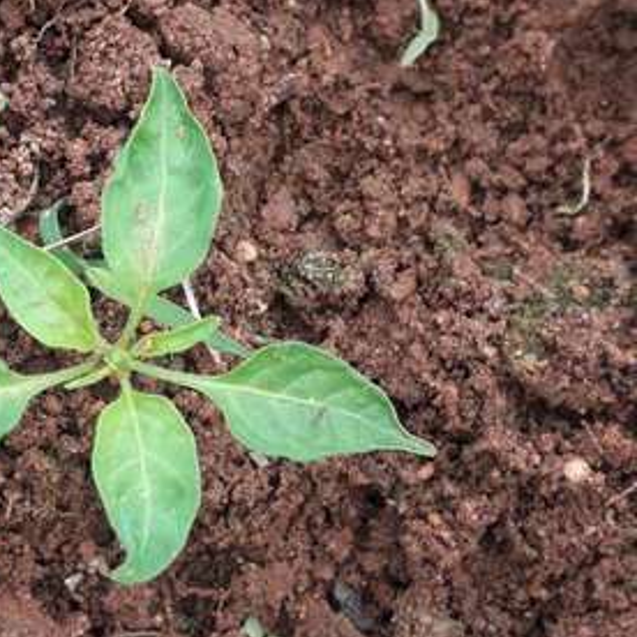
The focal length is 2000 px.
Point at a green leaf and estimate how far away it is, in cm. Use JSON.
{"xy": [305, 407], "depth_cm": 38.8}
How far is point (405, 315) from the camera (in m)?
0.462
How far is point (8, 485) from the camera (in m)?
0.442
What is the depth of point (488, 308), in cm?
46.6
